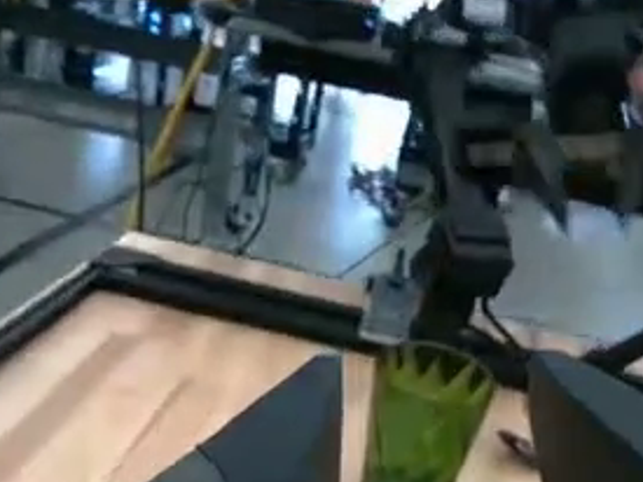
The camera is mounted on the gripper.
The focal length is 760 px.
Estimate how far from the lens the spot at (171, 450) is. (Unit: metres)
=> 0.589
If I'm looking through this camera, how far away is the spot at (349, 326)? (Unit: metres)
=> 0.818
Taking depth into account, what's the distance between the spot at (162, 267) and the spot at (457, 258)? (Unit: metres)
=> 0.339
Looking at this photo, what's the depth of the spot at (162, 267)? (Unit: metres)
=> 0.868
The spot at (239, 473) or the spot at (520, 389): which one is nearer the camera?
=> spot at (239, 473)
What is the depth value of the spot at (167, 478)? (Unit: metres)
=> 0.069
